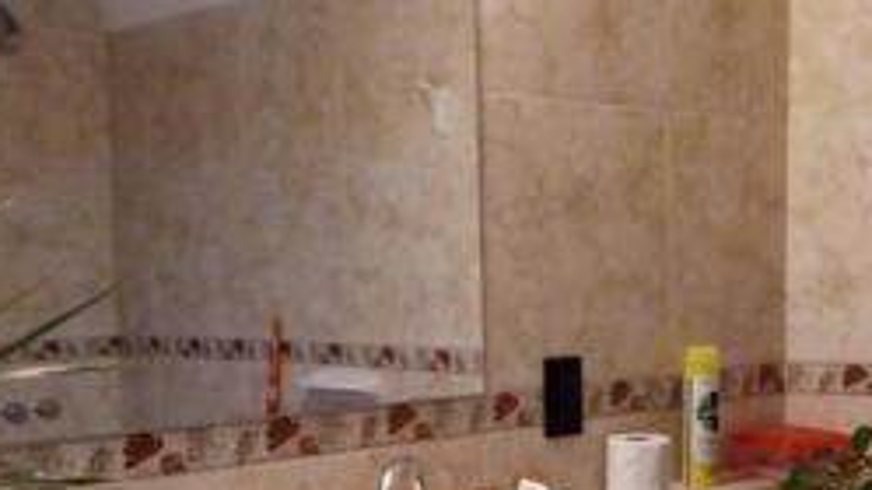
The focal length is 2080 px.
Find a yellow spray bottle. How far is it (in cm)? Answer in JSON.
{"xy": [702, 418], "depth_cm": 296.0}
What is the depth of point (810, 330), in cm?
320.4
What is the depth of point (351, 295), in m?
2.66
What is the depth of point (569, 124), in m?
2.85
